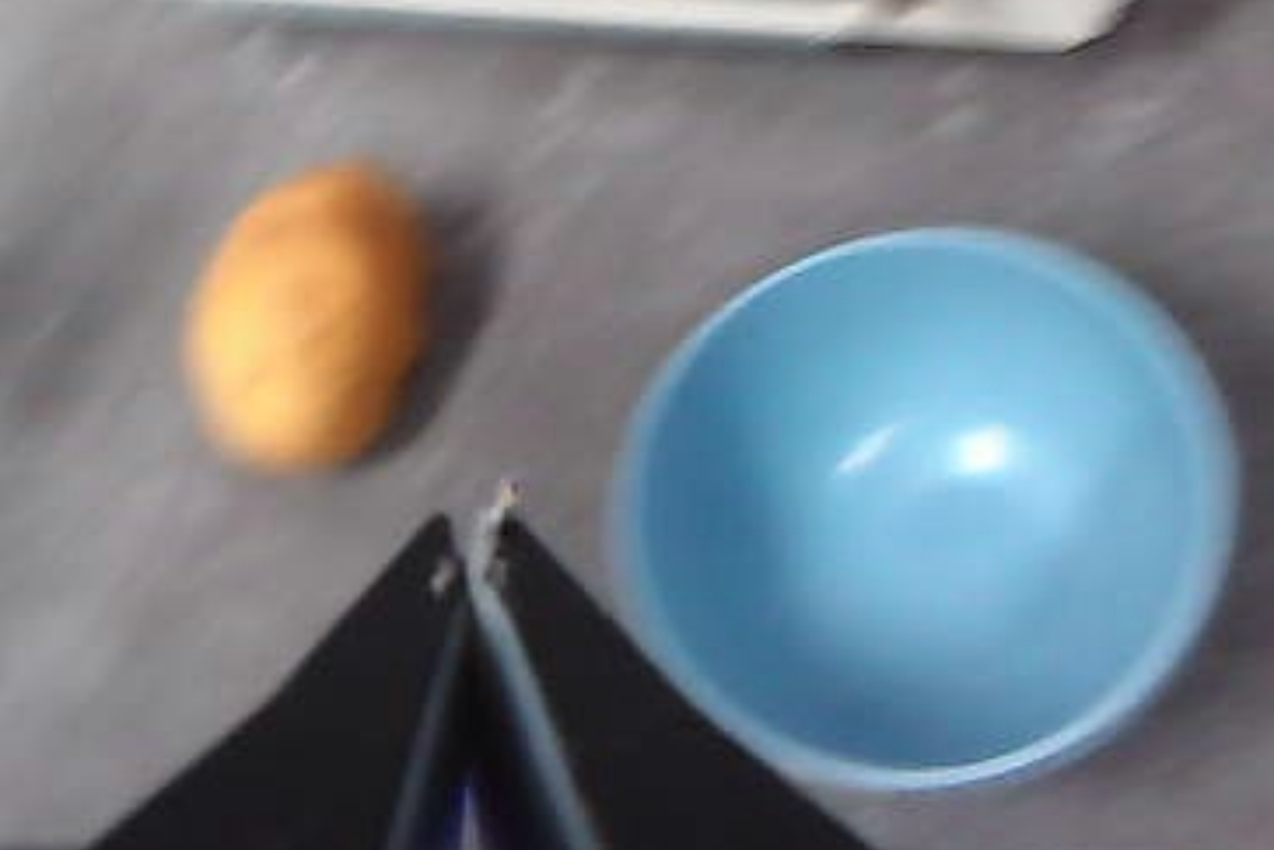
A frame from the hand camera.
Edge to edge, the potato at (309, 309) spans 66 millimeters.
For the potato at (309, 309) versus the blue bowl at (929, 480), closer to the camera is the blue bowl.
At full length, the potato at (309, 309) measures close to 92 millimeters.
